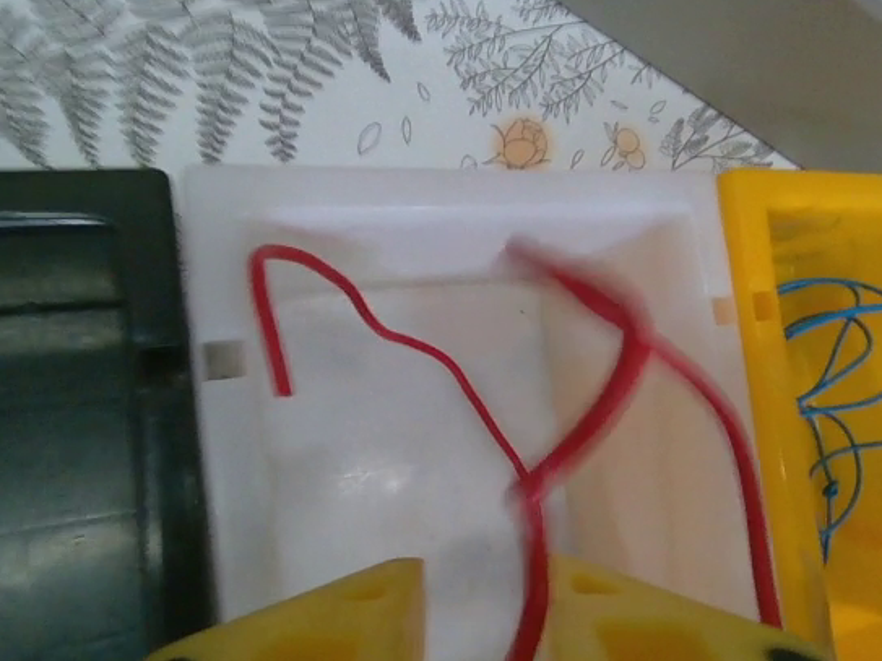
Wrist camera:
Question: Keeping the black tray located at [56, 423] where it is, which way must the white tray located at [234, 457] be moved to reach it, right or left?
Answer: left

Question: To place the yellow tray located at [738, 259] at the black tray located at [56, 423], which direction across the image would it travel, left or right?
Answer: left

Question: Seen from the camera, does the yellow tray located at [738, 259] have to move closer or farther to get over to the black tray located at [56, 423]?
Answer: closer

Question: Image-space vertical direction needed to move the yellow tray located at [738, 259] onto the black tray located at [56, 423]: up or down?
Answer: down

Question: Toward the yellow tray located at [738, 259] in the image: is the white tray located at [234, 457] moved up or down?
Answer: up

